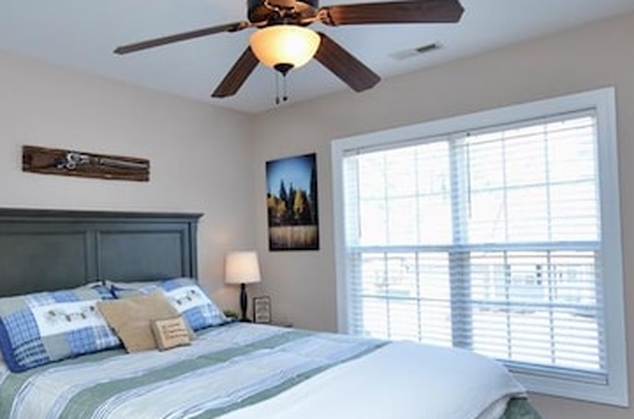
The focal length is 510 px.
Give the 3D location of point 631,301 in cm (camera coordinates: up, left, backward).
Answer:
(-51, -169, -293)

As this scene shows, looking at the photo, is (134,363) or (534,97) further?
(534,97)

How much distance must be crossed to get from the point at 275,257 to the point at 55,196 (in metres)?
1.92

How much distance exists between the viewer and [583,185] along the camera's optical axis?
3098mm

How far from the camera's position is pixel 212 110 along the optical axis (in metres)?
4.19

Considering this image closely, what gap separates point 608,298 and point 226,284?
2.67 metres

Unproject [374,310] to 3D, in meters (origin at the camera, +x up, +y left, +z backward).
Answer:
(-0.77, -0.41, -3.86)

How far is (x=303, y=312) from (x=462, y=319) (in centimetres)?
130

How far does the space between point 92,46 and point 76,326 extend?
5.24 feet

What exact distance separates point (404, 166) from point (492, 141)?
62 centimetres

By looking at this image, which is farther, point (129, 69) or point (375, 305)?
point (375, 305)

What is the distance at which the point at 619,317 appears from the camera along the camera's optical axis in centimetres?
294

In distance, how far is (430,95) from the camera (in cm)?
362

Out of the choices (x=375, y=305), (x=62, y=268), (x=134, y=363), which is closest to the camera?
(x=134, y=363)

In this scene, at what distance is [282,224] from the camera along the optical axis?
4.34 metres

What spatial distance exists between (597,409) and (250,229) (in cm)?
279

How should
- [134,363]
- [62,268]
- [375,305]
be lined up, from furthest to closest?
[375,305]
[62,268]
[134,363]

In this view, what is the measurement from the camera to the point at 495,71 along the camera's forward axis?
3.37 metres

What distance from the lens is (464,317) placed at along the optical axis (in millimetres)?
3451

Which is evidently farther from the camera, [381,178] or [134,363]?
[381,178]

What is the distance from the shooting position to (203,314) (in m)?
3.12

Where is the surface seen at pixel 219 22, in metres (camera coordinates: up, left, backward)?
(0.96, 0.52, -2.63)

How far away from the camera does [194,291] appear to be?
128 inches
